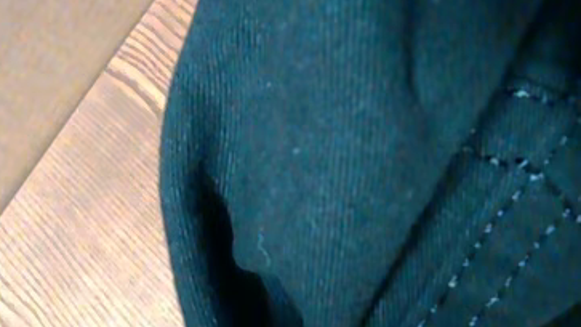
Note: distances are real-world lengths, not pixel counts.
Euclidean pixel (76, 95)–pixel (72, 238) = 4.4 inches
estimated depth of pixel (109, 29) = 15.5 inches
pixel (72, 238) camera depth = 14.4 inches
pixel (132, 13) observed depth = 15.8 inches
pixel (76, 95) depth = 15.8 inches
measured depth of pixel (149, 124) = 14.6 inches
pixel (112, 181) z distance from camera = 14.4 inches
